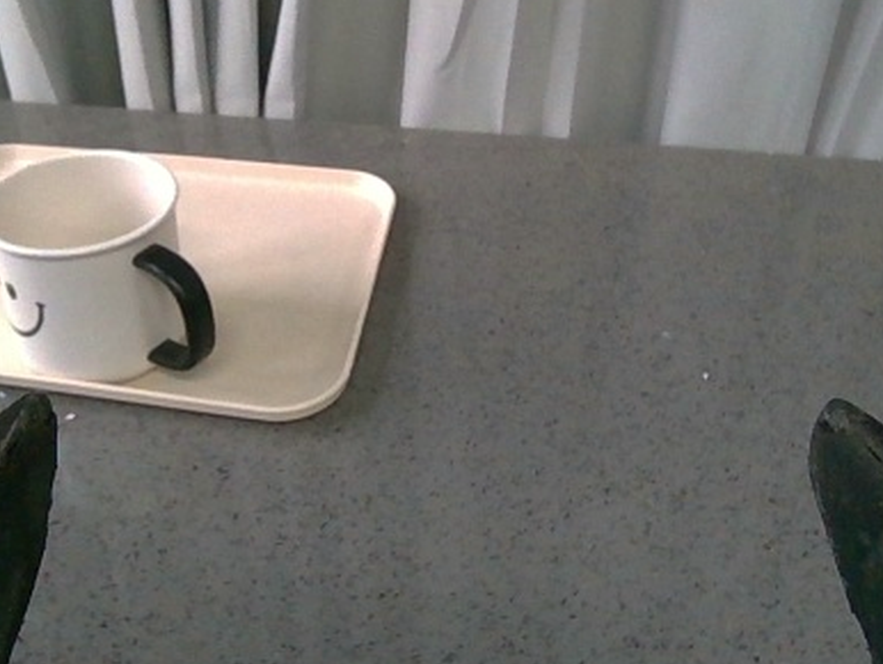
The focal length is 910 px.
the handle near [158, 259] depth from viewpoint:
41.7 centimeters.
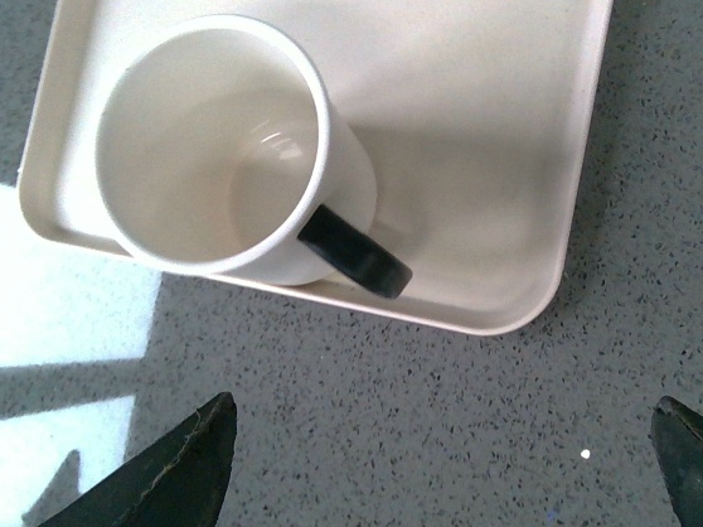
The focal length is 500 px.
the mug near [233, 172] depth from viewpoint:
26.5 centimeters.
